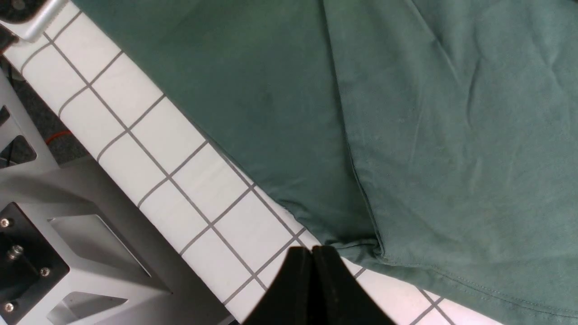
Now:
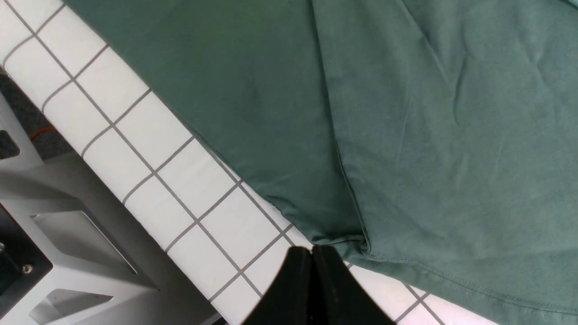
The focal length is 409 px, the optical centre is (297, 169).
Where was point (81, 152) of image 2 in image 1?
[97, 157]
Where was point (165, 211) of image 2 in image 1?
[178, 215]
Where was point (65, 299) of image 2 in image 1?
[81, 302]
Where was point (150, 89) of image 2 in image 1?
[164, 95]
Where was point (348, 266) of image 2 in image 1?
[361, 270]
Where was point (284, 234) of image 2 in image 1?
[297, 237]
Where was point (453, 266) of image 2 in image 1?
[467, 271]
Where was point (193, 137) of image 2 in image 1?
[206, 141]
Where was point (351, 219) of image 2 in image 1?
[364, 223]
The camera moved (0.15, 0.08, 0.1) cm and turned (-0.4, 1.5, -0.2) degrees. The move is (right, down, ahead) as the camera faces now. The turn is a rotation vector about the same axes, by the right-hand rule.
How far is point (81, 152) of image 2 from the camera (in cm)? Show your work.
Same point in image 1: (97, 157)
Lens distortion: small
Without the rotation = (97, 157) rotated by (0.4, -1.5, 0.2) degrees = (84, 153)
Parallax in x = 84 - 81 = 3 px, too small to triangulate
Estimated depth: about 31.8 cm
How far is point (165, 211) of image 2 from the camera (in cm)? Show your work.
Same point in image 1: (178, 215)
Lens distortion: small
Without the rotation = (178, 215) rotated by (0.4, -1.5, 0.2) degrees = (166, 212)
Parallax in x = 166 - 165 = 1 px, too small to triangulate
Estimated depth: about 30.7 cm
